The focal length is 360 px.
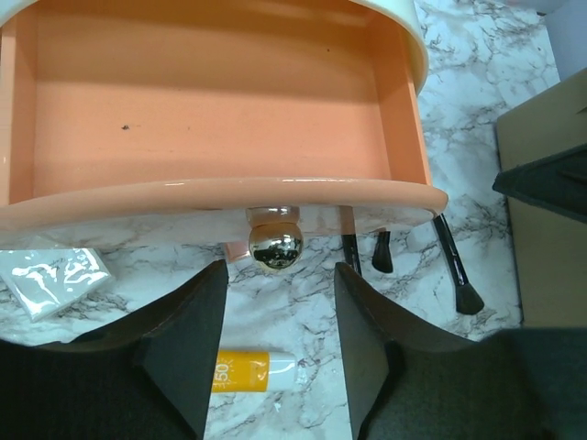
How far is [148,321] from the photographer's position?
0.279ft

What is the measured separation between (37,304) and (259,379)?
0.607 ft

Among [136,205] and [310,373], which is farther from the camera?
[310,373]

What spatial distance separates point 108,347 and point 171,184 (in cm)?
5.2

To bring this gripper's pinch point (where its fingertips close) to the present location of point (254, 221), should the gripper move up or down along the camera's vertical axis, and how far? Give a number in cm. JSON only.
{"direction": "up", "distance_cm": 2.0}

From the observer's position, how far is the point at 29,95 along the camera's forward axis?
14.2cm

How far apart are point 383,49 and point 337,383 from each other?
12.44 inches

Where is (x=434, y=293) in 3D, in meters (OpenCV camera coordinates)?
(0.172, 0.087, 0.448)

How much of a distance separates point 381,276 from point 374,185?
0.31 meters

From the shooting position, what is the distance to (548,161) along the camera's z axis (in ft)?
0.73

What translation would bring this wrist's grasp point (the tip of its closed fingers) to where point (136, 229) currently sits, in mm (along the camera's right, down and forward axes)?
(-50, -17, -22)

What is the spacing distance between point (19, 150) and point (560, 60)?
842 mm

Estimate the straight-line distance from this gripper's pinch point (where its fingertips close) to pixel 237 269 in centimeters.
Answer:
21.3

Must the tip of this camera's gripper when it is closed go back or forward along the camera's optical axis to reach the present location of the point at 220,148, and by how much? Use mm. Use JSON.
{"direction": "forward", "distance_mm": 31}

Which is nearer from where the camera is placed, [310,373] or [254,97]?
[254,97]

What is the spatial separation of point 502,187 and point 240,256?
9.03 inches

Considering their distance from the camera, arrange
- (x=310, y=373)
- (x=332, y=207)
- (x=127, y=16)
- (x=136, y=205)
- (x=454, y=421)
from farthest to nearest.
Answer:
(x=310, y=373)
(x=127, y=16)
(x=332, y=207)
(x=136, y=205)
(x=454, y=421)

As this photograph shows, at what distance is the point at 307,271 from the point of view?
38.4 cm

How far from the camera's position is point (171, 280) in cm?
32.8

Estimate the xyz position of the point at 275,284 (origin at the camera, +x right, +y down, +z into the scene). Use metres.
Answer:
(-0.021, 0.061, 0.367)

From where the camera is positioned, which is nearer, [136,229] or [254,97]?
[136,229]

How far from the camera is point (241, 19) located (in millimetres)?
198

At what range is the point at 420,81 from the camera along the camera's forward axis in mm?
205

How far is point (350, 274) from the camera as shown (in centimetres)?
12.5

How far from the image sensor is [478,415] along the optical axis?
0.129 ft

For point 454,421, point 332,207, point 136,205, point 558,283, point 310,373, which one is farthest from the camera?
point 558,283

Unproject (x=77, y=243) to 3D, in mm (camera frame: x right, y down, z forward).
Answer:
(-89, 8, 144)
